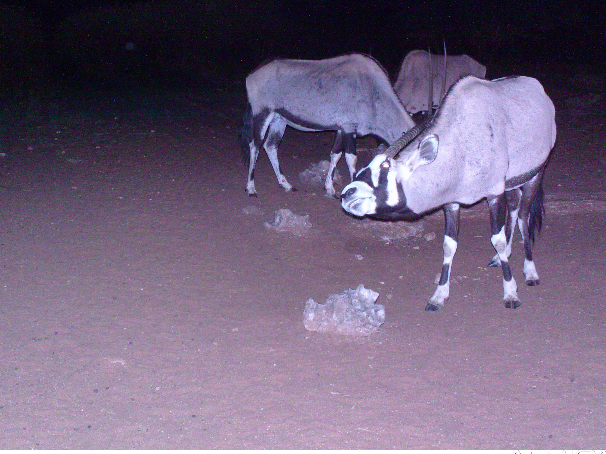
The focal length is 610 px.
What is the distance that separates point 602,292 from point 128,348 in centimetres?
404

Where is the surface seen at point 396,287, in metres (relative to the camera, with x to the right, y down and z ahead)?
(0.86, 0.55, 5.67)

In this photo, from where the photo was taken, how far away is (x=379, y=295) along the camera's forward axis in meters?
5.49

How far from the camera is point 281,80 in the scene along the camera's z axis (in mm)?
8414

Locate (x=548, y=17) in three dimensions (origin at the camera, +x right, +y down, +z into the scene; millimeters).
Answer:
(11835, -10142, 29494)

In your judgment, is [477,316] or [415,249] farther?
[415,249]

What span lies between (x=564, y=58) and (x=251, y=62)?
12.3 meters

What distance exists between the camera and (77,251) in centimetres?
606

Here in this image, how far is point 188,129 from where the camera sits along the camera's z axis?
12.1 m

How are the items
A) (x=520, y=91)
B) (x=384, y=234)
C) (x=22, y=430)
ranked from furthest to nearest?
1. (x=384, y=234)
2. (x=520, y=91)
3. (x=22, y=430)

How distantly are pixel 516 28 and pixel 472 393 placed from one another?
2765 centimetres

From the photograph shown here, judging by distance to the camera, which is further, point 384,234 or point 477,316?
point 384,234

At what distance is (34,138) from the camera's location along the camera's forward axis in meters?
10.7

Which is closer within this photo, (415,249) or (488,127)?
(488,127)

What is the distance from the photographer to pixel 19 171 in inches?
343

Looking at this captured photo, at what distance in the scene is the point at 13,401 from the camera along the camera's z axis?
12.3ft

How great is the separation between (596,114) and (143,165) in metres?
9.94

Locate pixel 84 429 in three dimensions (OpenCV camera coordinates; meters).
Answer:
(-1.26, 1.17, 3.51)

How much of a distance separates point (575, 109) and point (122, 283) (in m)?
12.2

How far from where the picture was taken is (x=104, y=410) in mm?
3710

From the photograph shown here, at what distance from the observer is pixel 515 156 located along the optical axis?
208 inches

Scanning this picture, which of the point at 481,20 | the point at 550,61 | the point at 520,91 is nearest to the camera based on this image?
the point at 520,91

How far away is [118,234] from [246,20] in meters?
23.9
